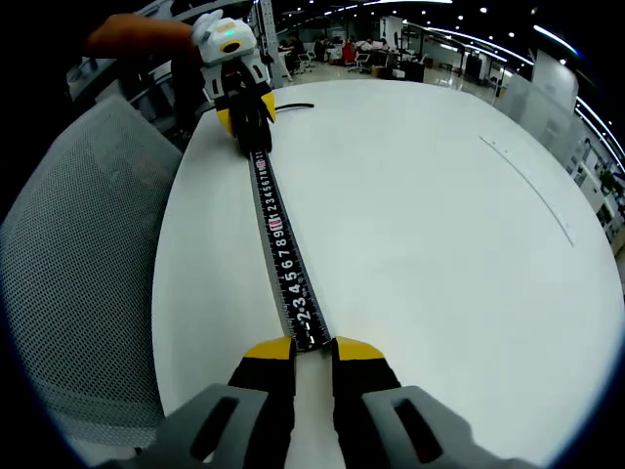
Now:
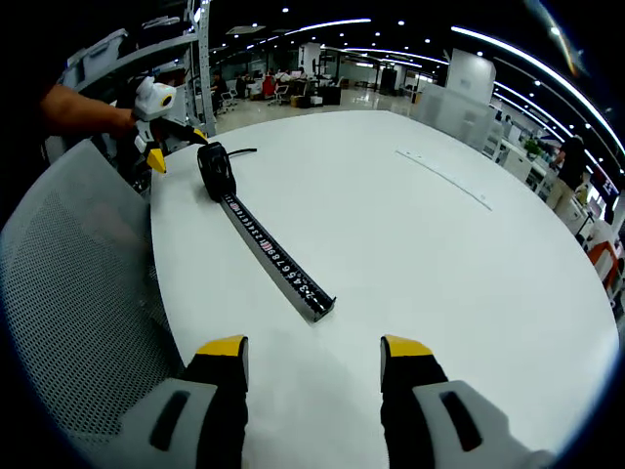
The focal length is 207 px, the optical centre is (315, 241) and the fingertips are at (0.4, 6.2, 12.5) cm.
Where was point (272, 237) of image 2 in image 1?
[286, 214]
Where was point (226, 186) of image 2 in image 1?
[258, 139]
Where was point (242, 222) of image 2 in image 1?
[260, 185]
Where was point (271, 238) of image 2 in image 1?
[285, 215]
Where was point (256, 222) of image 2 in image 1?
[276, 188]
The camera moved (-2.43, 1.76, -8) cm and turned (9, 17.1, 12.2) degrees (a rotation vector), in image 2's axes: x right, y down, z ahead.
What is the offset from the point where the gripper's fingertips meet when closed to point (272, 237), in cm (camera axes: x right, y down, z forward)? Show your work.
Match in image 1: (286, 214)
Lens distortion: small
Corrected for the turn = (286, 214) rotated by (-9, -17.1, -12.2) degrees = (217, 260)
Shift in x = 217 - 272 = -55 px
Pixels from centre = 217 - 315 = -98 px
Depth = (focal length × move right - pixels from centre × move ahead) / shift = (207 × (-2.43) - (-98) × (-8)) / (-55) = (-503.01 - 784) / (-55) = -1287.01 / (-55) = 23.4 cm
Right of the camera = (x - centre x) × depth / focal length = (272 - 315) × 23.4 / 207 = -4.9 cm
Down from the camera = (y - centre y) × depth / focal length = (237 - 241) × 23.4 / 207 = -0.5 cm
From the fingertips = (right, down, depth) - fingertips = (-4.9, -0.5, 23.4) - (0.4, 6.2, 12.5) = (-5.3, -6.7, 10.9) cm
Is that point where the fingertips would close? no
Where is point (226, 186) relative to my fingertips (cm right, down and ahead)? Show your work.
Match in image 1: (258, 139)
Lens distortion: large, but it has little effect on this depth
Corrected for the turn = (258, 139) rotated by (-9, -17.1, -12.2) degrees = (170, 187)
Shift in x = 170 - 226 = -56 px
Pixels from centre = 170 - 315 = -145 px
Depth = (focal length × move right - pixels from centre × move ahead) / shift = (207 × (-2.43) - (-145) × (-8)) / (-56) = (-503.01 - 1160) / (-56) = -1663.01 / (-56) = 29.7 cm
Right of the camera ≈ -14.1 cm
Down from the camera ≈ -8.8 cm
From the fingertips = (right, down, depth) - fingertips = (-14.1, -8.8, 29.7) - (0.4, 6.2, 12.5) = (-14.5, -15.0, 17.2) cm
Is that point where the fingertips would close? no
